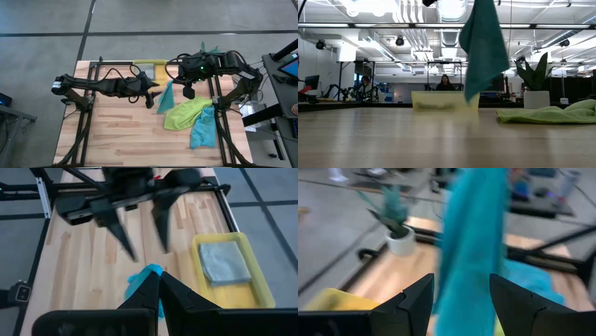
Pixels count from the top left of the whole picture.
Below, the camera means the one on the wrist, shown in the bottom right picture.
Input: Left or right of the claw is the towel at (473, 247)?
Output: Right.
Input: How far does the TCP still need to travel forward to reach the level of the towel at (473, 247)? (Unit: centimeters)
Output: 3 cm.
